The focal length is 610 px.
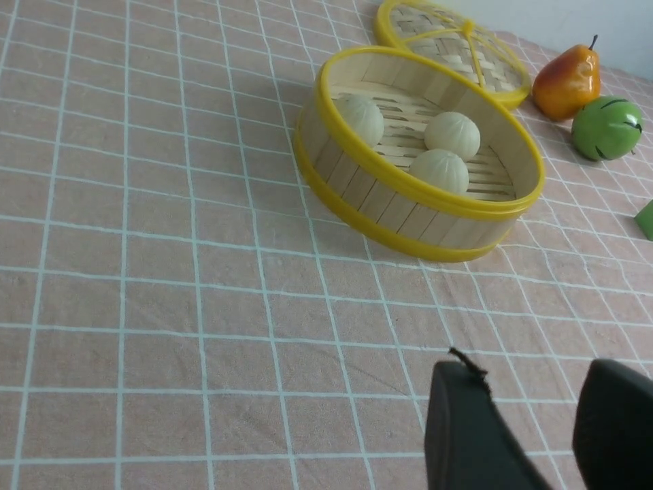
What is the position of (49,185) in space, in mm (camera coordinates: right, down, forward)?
(-191, -41, 416)

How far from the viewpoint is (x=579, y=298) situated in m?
0.60

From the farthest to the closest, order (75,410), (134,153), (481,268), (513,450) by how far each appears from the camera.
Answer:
(481,268), (134,153), (75,410), (513,450)

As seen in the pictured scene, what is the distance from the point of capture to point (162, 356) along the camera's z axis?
1.183 feet

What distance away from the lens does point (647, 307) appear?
63.3 centimetres

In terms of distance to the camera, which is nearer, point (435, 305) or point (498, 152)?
point (435, 305)

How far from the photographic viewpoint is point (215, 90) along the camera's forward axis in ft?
1.92

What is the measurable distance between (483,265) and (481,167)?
0.298ft

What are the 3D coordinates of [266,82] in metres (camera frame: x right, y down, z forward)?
(-0.063, -0.168, 0.637)

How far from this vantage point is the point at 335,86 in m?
0.59

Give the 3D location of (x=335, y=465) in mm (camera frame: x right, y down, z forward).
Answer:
(5, 129, 359)

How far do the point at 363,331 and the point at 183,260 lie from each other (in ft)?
0.45

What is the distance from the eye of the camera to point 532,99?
820 mm

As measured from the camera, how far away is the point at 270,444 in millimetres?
351

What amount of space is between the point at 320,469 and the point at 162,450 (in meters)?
0.09

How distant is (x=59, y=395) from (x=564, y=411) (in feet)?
1.19

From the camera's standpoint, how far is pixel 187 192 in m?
0.47

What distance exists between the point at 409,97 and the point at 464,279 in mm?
208

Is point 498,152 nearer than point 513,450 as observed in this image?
No

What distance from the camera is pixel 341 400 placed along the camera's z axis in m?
0.39

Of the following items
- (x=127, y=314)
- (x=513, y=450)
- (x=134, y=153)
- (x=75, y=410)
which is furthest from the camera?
(x=134, y=153)

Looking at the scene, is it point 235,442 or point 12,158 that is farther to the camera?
point 12,158

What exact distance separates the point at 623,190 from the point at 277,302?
1.856 feet
